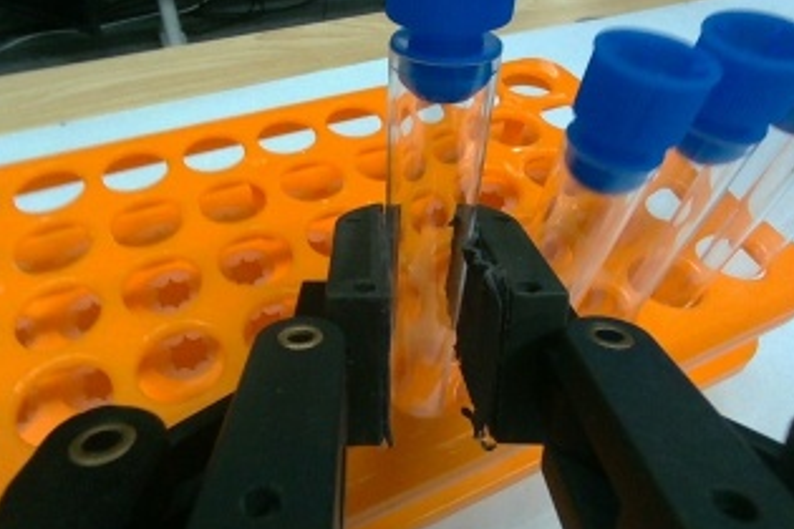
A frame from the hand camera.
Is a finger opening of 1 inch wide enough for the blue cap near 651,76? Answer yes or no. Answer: yes
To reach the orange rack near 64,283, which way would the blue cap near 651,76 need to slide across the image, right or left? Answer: left
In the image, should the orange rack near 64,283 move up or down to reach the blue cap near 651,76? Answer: up
